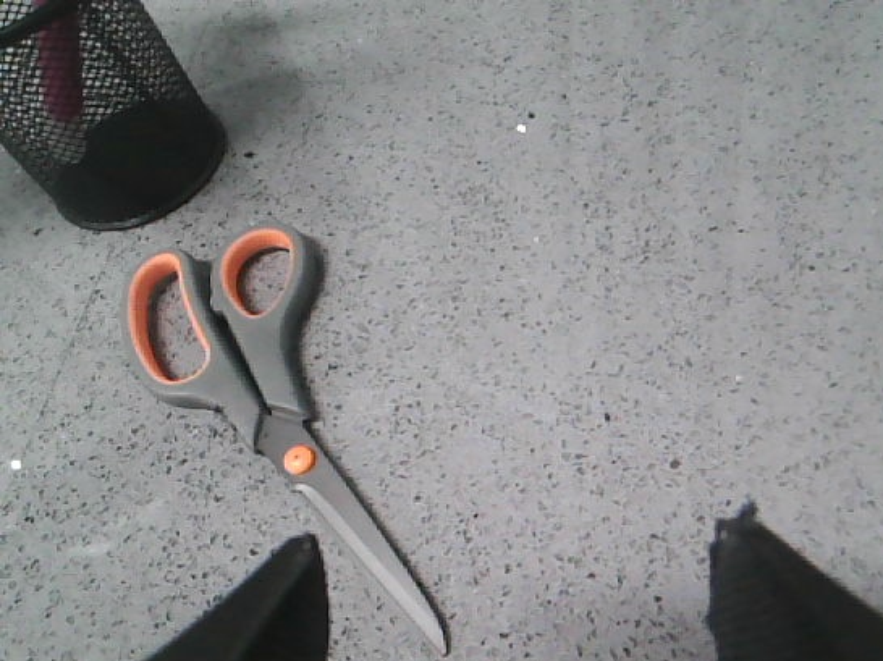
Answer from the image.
Annotating this image, I draw a line starting at the gripper and ending at the scissors at pixel <243, 349>. Does it head left or right?

left

If a printed copy of the photo were rotated by 180 degrees twice, where would the scissors at pixel <243, 349> be, right or left?

left

